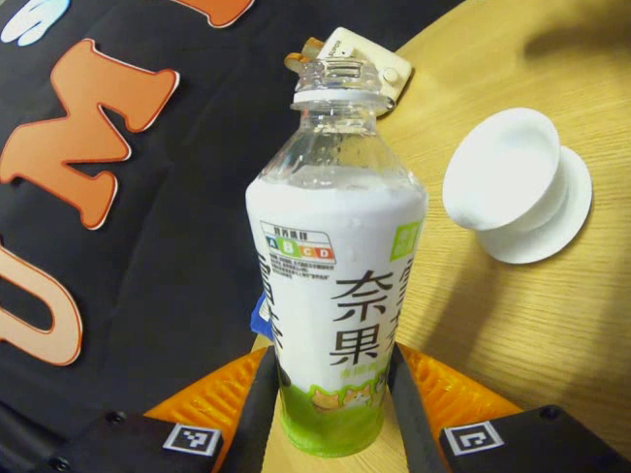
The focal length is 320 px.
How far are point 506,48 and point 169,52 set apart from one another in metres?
0.57

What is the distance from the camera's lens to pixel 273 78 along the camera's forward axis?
1.805ft

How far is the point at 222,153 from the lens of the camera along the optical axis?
0.53m

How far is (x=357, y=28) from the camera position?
0.57 m

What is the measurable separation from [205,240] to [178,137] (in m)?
0.22

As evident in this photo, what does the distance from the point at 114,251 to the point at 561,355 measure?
0.61 m

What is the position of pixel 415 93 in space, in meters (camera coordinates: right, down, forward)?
(0.156, -0.254, 0.421)

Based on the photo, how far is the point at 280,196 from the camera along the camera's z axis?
0.08 m

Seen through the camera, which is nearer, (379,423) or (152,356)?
(379,423)

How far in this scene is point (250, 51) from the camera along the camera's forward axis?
1.707 feet

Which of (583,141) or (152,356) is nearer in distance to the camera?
(583,141)

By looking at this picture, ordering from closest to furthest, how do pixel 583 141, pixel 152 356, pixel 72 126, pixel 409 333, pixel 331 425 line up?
pixel 331 425
pixel 583 141
pixel 409 333
pixel 72 126
pixel 152 356

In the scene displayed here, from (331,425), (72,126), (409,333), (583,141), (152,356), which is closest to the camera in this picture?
(331,425)

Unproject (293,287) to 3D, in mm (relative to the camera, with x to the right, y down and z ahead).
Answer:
(-7, 17, 91)

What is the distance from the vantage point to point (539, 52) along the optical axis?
0.630 ft

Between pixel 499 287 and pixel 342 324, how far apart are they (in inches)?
5.58

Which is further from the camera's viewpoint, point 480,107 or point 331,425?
point 480,107

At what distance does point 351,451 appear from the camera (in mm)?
126

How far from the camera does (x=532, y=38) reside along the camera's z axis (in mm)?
202

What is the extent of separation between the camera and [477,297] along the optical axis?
0.19m

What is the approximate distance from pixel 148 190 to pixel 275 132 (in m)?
0.27

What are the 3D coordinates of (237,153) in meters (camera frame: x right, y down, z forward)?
(-0.146, -0.173, 0.545)

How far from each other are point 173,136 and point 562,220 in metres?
0.56
